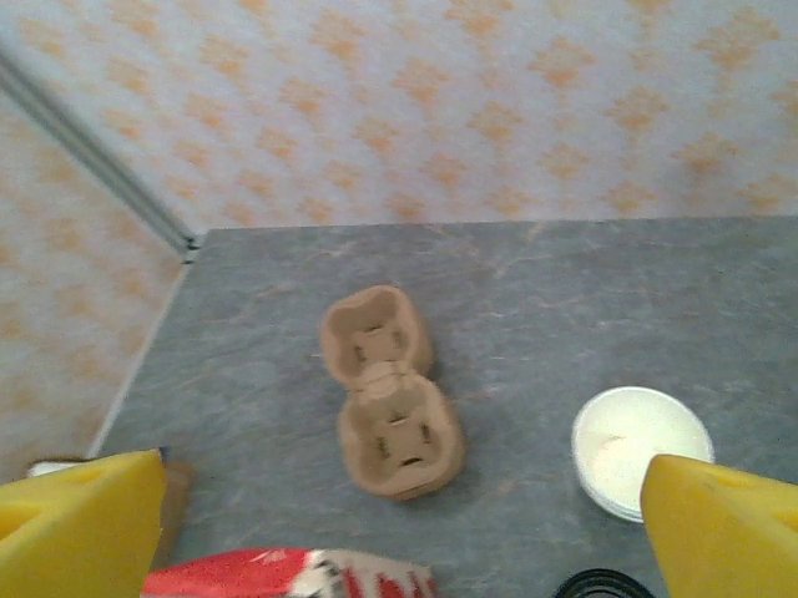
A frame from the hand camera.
Guess how far the brown pulp cup carrier near (403, 442) is from the lens. A rough figure will do. 493 millimeters
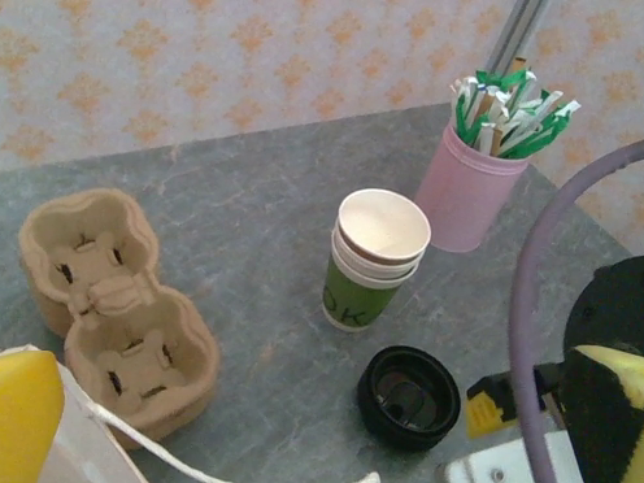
Guess how far the black lid near (407, 392) is from the lens. A rough figure will do. 478 millimeters
